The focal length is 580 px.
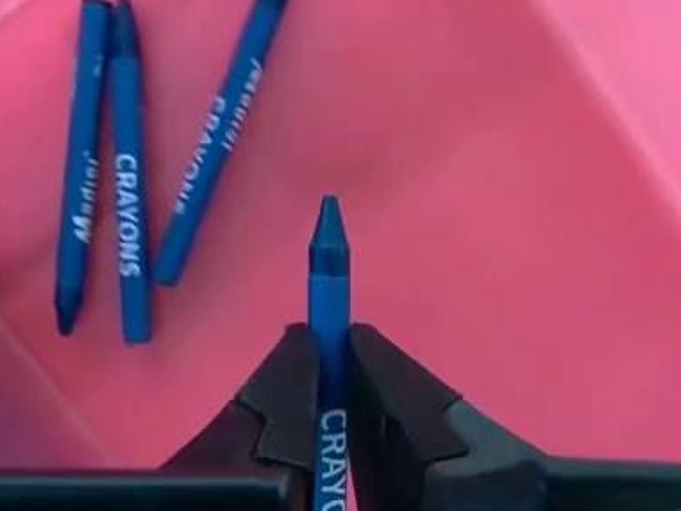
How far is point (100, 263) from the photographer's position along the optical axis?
15.3 cm

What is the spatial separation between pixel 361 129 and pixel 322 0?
34 millimetres

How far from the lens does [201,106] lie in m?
0.150

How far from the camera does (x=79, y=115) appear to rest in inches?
5.57

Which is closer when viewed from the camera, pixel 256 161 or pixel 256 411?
pixel 256 411

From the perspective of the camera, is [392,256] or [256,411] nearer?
[256,411]

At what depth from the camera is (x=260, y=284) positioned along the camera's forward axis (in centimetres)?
15.8

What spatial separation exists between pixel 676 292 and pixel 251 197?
0.393 feet

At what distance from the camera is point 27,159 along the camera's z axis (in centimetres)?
14.9

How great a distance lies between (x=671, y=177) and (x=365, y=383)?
0.123 metres

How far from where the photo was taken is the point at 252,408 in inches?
2.81

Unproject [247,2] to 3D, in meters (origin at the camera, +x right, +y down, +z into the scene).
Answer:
(-0.024, -0.065, 0.147)

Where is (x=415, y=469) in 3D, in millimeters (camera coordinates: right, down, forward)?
(8, 23, 63)

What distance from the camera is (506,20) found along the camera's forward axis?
15.2 centimetres

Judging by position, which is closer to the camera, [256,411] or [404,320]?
[256,411]

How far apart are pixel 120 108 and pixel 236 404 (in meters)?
0.099

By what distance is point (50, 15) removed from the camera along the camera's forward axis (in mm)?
143

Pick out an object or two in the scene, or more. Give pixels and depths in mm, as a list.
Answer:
- blue crayon (326, 286): 100 mm
